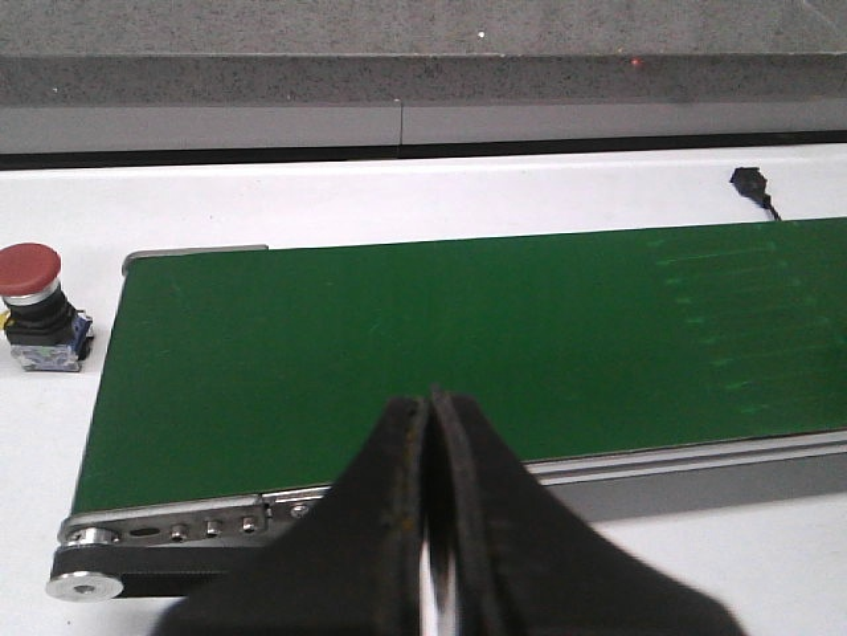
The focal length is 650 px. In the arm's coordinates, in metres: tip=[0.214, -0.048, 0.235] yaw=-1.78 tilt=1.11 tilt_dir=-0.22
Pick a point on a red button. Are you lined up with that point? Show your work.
Red button: at (31, 265)
Where the gripper would land if lowered straight down: below the image
Error right in the image ≈ -0.203 m
Error up in the image ≈ 0.193 m
Image right, in the arm's axes = (cos(yaw), sin(yaw)) = (cos(-1.78), sin(-1.78)) = (-0.208, -0.978)
Image up, in the arm's axes = (-sin(yaw), cos(yaw)) = (0.978, -0.208)
Move = error right × image right + error up × image up = -0.203 × (-0.208, -0.978) + 0.193 × (0.978, -0.208) = (0.231, 0.158) m
Goal = tip + move = (0.214, -0.048) + (0.231, 0.158) = (0.445, 0.110) m
Distance to move = √(0.231² + 0.158²) = 0.280 m
Lined up (within 0.02 m)? 0.280 ≥ 0.02, so no
